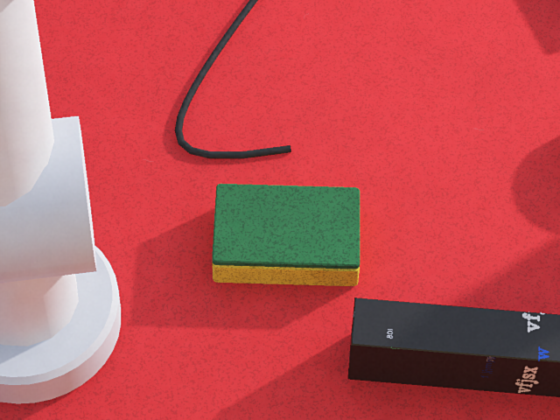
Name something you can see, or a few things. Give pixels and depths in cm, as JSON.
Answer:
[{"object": "sponge", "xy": [286, 234], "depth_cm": 119.3}]

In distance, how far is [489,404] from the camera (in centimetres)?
115.2

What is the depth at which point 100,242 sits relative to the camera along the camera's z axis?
1.223 m

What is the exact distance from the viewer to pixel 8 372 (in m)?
1.122

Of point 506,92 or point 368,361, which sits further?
point 506,92

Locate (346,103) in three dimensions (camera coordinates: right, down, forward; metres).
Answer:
(0.053, -0.084, 1.300)

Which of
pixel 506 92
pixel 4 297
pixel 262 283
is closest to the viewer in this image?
pixel 4 297

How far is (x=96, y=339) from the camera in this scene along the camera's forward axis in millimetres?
1137

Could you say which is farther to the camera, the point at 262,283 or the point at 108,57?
the point at 108,57

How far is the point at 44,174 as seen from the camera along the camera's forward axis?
1.013 metres

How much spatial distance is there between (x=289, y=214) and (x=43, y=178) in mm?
245

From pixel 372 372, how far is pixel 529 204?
0.198m

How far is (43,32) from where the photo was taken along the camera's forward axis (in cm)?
133.7

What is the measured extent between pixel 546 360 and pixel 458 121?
9.79 inches

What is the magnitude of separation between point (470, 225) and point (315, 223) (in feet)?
0.402

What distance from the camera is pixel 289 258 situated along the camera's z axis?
3.878 ft

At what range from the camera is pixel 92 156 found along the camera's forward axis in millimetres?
1268

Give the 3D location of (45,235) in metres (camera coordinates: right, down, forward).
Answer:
(-0.145, 0.016, 1.017)
